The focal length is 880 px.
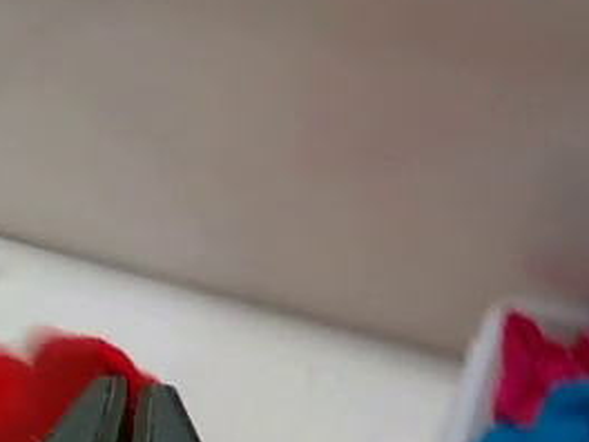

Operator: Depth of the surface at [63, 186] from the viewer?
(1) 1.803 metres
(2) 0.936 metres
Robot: 2
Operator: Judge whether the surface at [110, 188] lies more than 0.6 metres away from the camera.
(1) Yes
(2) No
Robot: 1
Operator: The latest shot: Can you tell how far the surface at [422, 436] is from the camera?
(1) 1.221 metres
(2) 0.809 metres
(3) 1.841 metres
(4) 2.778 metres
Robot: 2
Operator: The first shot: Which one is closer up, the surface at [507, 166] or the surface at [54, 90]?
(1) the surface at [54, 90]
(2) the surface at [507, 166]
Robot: 2
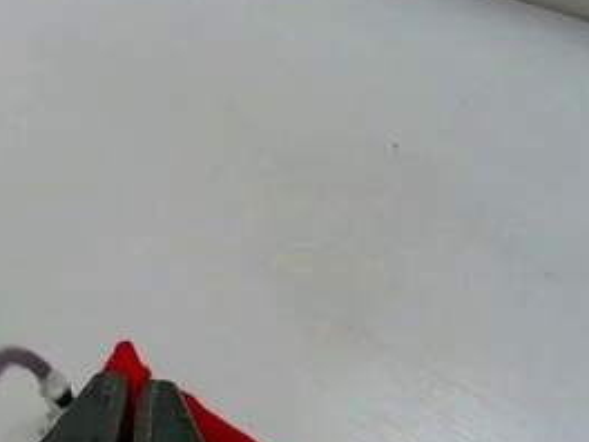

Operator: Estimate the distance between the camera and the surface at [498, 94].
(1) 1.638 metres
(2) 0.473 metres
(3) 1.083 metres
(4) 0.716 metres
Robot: 4
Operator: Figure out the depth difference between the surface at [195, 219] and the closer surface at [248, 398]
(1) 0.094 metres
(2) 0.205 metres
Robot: 1
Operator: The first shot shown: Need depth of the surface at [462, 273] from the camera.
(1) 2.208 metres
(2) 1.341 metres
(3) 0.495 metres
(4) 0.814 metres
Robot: 4
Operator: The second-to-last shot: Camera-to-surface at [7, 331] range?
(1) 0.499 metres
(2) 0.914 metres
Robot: 2
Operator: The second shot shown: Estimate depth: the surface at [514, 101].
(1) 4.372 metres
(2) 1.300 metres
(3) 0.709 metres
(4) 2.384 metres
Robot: 3
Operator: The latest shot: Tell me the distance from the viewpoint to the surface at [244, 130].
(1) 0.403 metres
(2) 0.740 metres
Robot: 2
